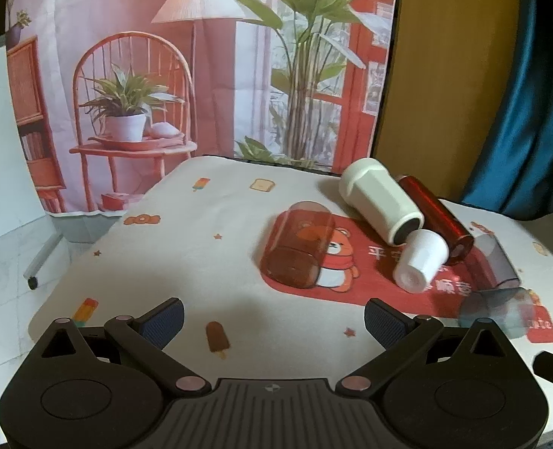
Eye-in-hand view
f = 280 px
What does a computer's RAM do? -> It temporarily holds the data and programs the computer is currently using.
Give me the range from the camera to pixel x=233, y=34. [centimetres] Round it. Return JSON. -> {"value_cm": 57}
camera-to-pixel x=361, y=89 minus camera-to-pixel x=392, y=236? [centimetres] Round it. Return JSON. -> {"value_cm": 28}
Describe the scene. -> A black two-fingered gripper reaches over a white table decorated with small printed pictures and patches of red. Several cup- or bottle-like objects in white, brown, dark red and clear tones lie on it. Behind the table are potted plants, a pink chair, windows and a blue curtain.
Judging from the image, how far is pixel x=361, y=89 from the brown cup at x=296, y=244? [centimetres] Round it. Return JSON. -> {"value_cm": 55}
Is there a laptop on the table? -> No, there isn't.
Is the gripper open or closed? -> It's open.
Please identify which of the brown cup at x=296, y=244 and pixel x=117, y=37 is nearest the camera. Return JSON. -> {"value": "brown cup at x=296, y=244"}
